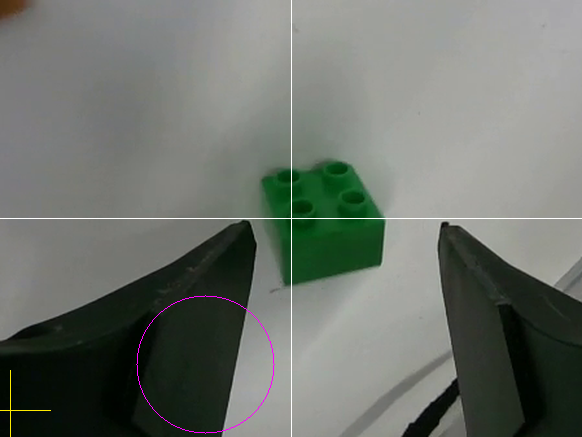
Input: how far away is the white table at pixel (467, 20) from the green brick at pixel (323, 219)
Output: about 0.074 meters
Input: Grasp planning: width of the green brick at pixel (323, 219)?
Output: about 0.031 meters
